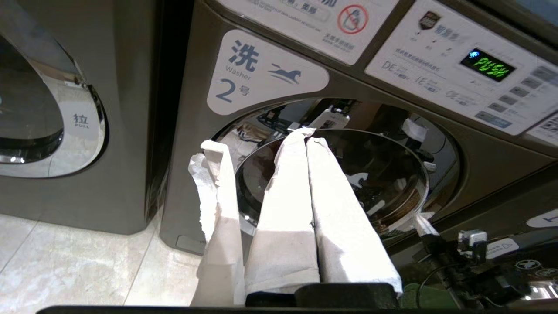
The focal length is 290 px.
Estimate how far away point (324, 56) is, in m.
0.360
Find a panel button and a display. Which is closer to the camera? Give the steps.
Panel button: at (506, 99), depth ≈ 36.3 cm
Display: at (479, 61), depth ≈ 32.6 cm
Depths: 32.6 < 36.3
Closer: display
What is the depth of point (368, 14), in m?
0.306
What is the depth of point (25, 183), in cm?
66.5
